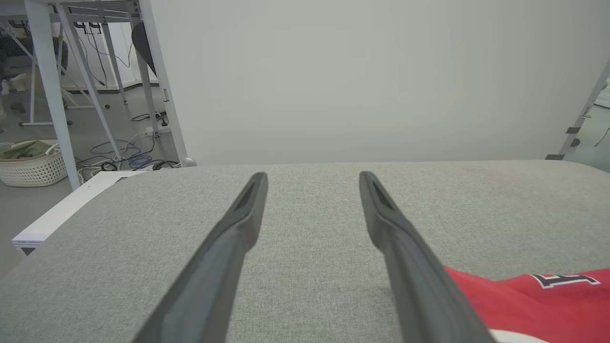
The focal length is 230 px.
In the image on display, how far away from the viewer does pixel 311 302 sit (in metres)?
0.222

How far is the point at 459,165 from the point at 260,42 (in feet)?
1.759

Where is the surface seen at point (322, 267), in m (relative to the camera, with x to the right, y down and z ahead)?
(0.019, 0.114, 0.255)

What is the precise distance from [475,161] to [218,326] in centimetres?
61.8

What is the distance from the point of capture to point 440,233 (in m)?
0.298

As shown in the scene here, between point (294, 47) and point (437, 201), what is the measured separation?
46.9 centimetres

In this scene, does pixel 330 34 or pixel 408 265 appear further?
pixel 330 34

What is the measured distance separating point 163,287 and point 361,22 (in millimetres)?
622

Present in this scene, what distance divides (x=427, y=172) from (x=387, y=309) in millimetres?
304

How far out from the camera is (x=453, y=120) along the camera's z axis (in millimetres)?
658

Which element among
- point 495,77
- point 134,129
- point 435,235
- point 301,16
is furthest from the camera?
point 134,129

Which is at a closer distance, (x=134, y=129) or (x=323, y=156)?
(x=323, y=156)

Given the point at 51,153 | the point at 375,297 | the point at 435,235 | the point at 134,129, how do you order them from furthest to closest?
the point at 134,129 → the point at 51,153 → the point at 435,235 → the point at 375,297

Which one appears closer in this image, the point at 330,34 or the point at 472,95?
the point at 330,34

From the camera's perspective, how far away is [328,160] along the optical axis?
72.8cm

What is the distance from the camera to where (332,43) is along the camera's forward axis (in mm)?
567

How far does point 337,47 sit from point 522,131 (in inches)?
23.89

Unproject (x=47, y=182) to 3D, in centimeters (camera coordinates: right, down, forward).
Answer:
(-119.7, 8.7, 101.5)

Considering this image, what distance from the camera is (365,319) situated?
0.688ft

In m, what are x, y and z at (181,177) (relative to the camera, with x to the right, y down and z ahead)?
(-0.230, 0.026, 0.430)

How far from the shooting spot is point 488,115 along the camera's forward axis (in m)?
0.649

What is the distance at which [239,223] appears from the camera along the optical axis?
7.8 cm

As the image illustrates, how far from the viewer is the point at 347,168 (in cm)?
45.9
